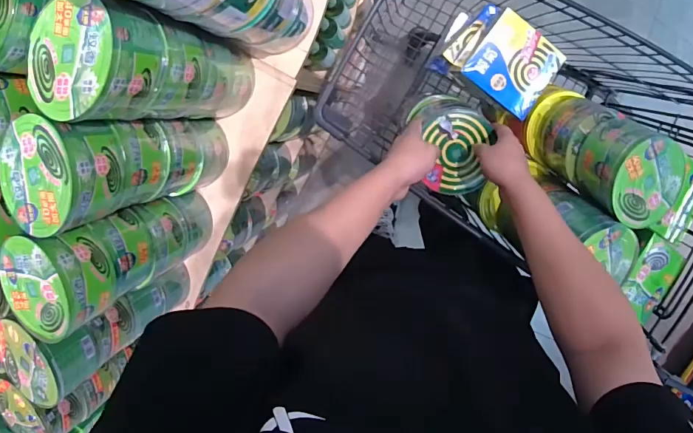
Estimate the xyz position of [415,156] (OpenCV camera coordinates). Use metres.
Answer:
(0.087, -0.075, 0.564)

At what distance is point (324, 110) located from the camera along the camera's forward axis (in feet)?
2.287

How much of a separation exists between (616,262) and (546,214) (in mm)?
170

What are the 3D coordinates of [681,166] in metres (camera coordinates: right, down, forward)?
(0.458, -0.051, 0.498)

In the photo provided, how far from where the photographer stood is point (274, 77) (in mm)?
748

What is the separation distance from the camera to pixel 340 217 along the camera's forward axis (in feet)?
1.627

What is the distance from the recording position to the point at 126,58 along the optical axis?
0.389 m

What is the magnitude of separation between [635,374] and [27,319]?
659 mm

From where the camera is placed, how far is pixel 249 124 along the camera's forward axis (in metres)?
0.772

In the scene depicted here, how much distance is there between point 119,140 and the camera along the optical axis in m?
0.483

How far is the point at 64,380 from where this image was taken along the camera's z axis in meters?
0.477

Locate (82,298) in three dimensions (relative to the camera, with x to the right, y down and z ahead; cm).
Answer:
(-30.6, 10.6, 45.8)

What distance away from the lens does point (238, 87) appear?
0.699m

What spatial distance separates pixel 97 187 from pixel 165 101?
0.131 metres

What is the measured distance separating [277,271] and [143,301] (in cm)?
41.5

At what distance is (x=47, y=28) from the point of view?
37.1 centimetres
